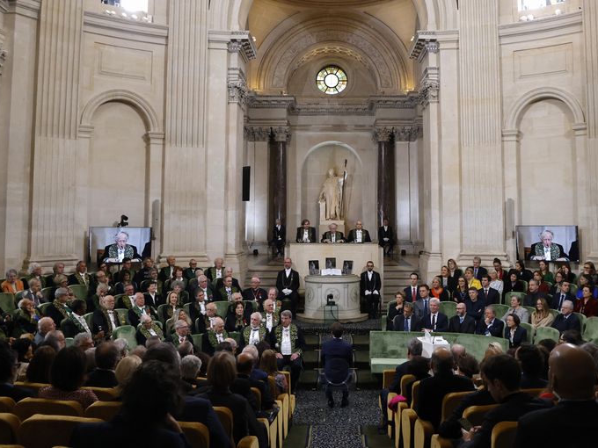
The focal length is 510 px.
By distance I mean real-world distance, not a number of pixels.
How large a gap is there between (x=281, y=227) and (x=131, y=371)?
53.1 ft

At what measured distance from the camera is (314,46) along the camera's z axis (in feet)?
72.7

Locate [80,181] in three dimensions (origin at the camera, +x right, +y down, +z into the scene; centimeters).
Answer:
(-557, -109, 1350)

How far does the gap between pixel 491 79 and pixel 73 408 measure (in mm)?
13146

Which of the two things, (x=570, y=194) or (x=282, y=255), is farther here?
(x=282, y=255)

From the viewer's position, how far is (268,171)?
21.3 meters

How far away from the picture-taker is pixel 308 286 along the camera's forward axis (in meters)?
11.9

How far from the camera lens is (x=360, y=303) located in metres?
12.4

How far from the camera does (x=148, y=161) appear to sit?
46.6 ft

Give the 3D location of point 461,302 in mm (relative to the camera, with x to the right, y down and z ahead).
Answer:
(3094, 1501, 9465)

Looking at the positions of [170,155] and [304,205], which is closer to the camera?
[170,155]

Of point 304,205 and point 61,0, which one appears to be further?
point 304,205

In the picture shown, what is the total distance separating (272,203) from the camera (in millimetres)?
21356

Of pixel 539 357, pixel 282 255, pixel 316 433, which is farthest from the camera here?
pixel 282 255

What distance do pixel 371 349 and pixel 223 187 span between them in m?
7.20

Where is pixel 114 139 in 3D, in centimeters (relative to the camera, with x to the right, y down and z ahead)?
(-493, -228, 1410)

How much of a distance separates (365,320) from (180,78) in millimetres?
8088

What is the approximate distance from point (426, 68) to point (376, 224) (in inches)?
339

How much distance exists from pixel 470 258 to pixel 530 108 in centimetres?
448

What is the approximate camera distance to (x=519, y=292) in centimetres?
1029

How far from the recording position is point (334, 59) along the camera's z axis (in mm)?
22974

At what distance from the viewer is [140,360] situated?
12.9ft

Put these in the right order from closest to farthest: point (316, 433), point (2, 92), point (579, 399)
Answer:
point (579, 399) < point (316, 433) < point (2, 92)
